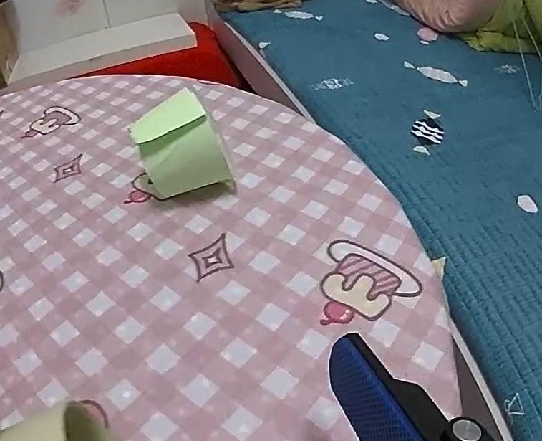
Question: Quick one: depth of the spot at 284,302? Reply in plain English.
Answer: Roughly 213 millimeters from the viewpoint.

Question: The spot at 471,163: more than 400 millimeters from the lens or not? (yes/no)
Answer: Yes.

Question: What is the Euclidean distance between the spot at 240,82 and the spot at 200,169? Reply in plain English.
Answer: Looks like 1253 millimeters.

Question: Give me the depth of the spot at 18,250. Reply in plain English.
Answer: The spot at 18,250 sits about 240 millimeters away.

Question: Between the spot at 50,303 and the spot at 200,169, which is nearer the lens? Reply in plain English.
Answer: The spot at 50,303 is closest.

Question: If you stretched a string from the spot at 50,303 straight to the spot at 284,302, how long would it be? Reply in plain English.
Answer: Around 124 millimeters.

